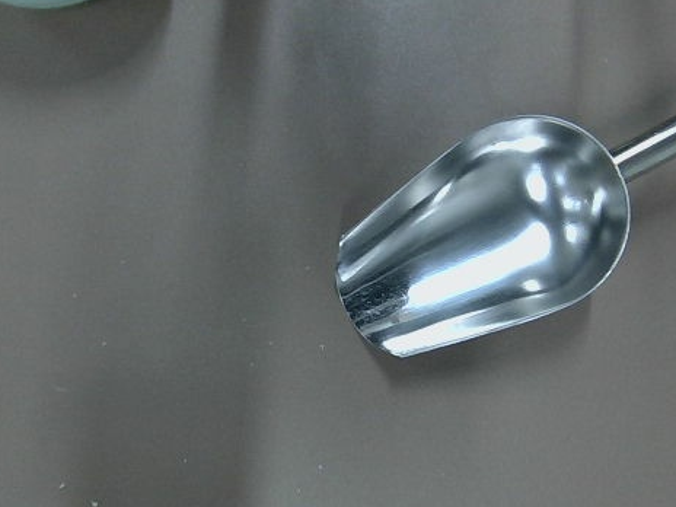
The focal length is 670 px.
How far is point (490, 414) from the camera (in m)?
0.356
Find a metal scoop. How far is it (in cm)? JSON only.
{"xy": [485, 238], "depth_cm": 34.0}
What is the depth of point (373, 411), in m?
0.355
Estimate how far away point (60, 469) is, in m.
0.349
